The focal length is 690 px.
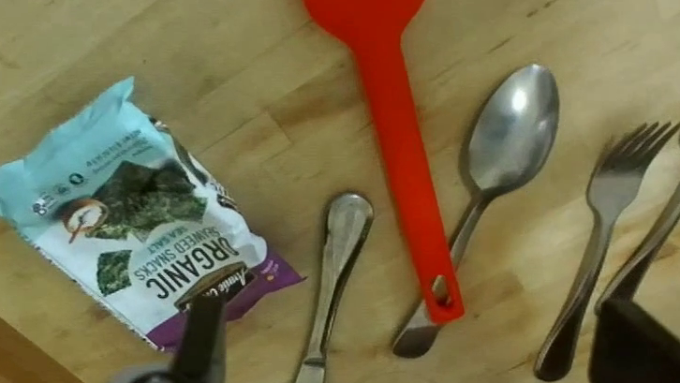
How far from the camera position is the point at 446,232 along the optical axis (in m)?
0.386

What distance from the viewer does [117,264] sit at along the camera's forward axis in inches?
12.83

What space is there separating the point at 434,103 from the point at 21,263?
0.237 metres

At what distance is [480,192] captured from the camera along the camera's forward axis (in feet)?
1.219

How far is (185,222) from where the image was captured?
318 millimetres

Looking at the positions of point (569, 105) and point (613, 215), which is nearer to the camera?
point (569, 105)

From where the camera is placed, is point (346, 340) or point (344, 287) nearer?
point (344, 287)

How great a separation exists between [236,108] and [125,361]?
7.27 inches

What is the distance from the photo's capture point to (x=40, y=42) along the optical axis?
0.999 ft

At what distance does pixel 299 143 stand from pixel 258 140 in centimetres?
2.1

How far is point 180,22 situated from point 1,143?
0.359 ft

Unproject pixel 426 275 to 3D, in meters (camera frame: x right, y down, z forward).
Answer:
(0.047, 0.046, 0.379)

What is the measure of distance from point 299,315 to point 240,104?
13.9 centimetres

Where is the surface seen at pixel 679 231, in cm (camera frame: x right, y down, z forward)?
(18.9, 2.4, 40.4)

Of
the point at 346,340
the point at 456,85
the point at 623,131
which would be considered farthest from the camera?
the point at 346,340

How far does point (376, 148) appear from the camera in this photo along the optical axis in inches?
13.88

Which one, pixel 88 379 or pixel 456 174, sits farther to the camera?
pixel 88 379

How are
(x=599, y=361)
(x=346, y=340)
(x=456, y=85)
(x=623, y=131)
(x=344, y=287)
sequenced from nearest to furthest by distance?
(x=599, y=361), (x=456, y=85), (x=623, y=131), (x=344, y=287), (x=346, y=340)

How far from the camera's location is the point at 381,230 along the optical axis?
37.9cm

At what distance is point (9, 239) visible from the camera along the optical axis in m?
0.355

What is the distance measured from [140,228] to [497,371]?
0.256 m

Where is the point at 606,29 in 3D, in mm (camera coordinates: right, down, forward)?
(121, -73, 335)

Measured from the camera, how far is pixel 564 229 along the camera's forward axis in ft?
1.292
